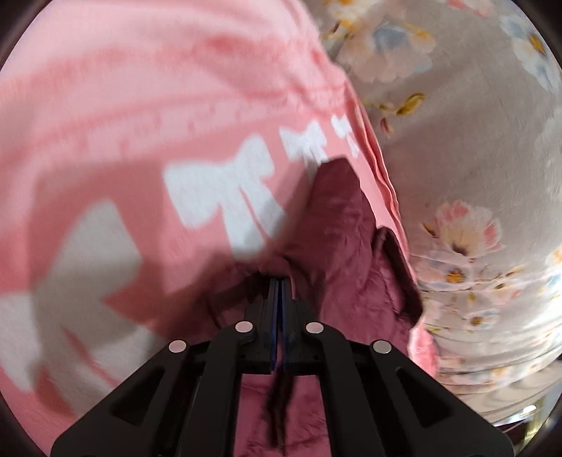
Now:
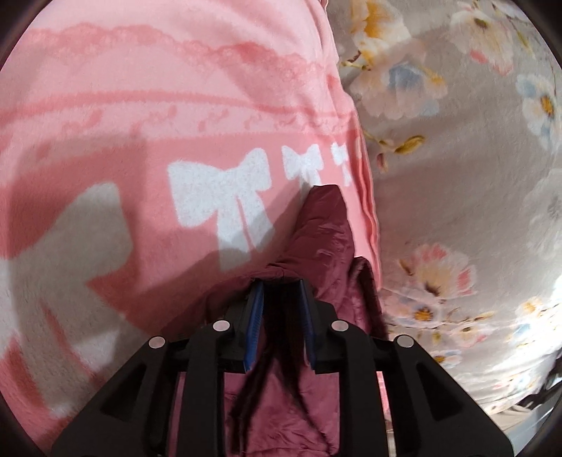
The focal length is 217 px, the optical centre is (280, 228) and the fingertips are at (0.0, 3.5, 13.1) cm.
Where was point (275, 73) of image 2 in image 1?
[255, 59]
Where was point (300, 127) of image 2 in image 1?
[293, 106]
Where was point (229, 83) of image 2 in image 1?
[210, 80]
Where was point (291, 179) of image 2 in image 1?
[295, 160]
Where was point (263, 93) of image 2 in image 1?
[247, 81]
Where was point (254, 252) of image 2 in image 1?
[268, 239]
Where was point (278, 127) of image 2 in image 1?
[270, 111]
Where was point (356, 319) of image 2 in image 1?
[388, 291]
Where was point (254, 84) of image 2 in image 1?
[235, 74]
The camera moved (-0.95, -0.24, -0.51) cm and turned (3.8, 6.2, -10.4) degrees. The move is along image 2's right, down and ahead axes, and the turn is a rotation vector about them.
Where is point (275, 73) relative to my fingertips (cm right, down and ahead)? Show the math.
Match in image 1: (255, 59)
Lens distortion: too large to triangulate
Depth by eye ≈ 19.7 cm
Right of the camera ≈ -0.5 cm
Down from the camera ≈ -17.4 cm
From the fingertips = (right, down, depth) − fingertips = (-0.5, -17.4, 19.7) − (0.0, 3.5, 13.1) = (-0.5, -20.9, 6.6) cm
Between the fingers? no
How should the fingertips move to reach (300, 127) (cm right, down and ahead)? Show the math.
Match in image 1: (293, 106)
Lens distortion: too large to triangulate
Depth by eye ≈ 26.9 cm
Right of the camera ≈ 2.6 cm
Down from the camera ≈ -13.7 cm
From the fingertips = (right, down, depth) − fingertips = (2.6, -13.7, 26.9) − (0.0, 3.5, 13.1) = (2.6, -17.2, 13.8) cm
Between the fingers? no
